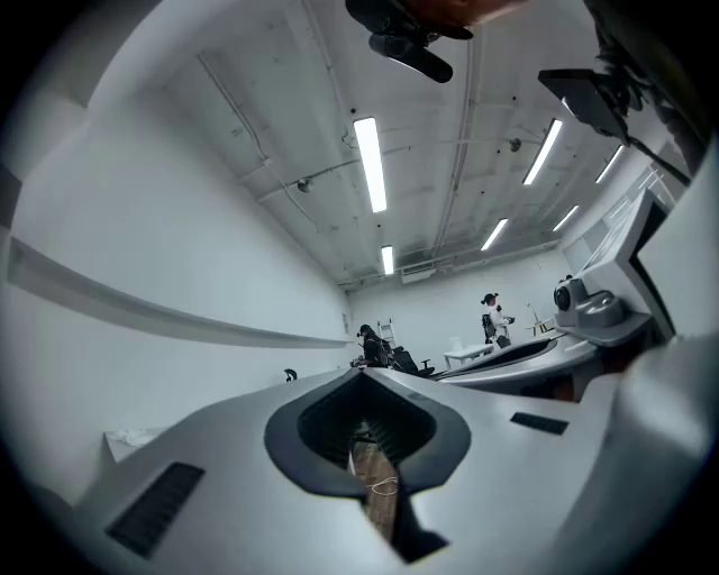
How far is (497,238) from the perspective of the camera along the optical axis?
14.513 feet

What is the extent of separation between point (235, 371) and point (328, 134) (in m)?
2.650

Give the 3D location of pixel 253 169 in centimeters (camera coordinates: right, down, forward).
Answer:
(-121.0, -135.0, 150.8)

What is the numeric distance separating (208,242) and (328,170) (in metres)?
1.436

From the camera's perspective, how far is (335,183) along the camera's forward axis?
2.217m

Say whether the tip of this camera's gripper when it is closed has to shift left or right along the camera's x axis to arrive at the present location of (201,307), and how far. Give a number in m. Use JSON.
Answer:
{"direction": "left", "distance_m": 1.152}

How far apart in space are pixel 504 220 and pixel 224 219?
4.748 m

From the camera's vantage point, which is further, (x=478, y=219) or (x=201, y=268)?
(x=478, y=219)

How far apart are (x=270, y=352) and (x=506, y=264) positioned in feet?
22.353

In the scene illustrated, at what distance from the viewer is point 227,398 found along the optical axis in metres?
1.035

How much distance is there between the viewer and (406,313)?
4.936m

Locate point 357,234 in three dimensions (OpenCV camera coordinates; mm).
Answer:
(-40, -1075, 3321)

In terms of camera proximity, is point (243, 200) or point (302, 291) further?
point (302, 291)

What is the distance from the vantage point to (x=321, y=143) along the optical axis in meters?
1.627

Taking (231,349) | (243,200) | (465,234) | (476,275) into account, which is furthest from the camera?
(476,275)

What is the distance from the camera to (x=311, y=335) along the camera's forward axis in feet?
8.341

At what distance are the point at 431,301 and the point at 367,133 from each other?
15.112 ft

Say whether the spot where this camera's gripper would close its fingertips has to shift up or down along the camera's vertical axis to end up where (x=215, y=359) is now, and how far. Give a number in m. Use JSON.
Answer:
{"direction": "down", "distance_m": 0.538}

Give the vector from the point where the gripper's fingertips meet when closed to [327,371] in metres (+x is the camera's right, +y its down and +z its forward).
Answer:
(-0.619, 1.538, 2.877)

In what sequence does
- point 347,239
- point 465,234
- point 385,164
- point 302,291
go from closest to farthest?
point 385,164
point 302,291
point 347,239
point 465,234

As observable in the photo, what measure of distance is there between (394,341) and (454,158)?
177.54 inches

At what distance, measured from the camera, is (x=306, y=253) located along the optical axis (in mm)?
3165

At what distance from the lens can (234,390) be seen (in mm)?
1133

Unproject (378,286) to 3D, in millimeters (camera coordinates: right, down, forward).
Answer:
(584, -13, 5384)

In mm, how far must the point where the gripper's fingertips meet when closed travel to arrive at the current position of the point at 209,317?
1447

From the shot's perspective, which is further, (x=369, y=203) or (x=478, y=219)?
(x=478, y=219)

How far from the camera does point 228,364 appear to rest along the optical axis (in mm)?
1179
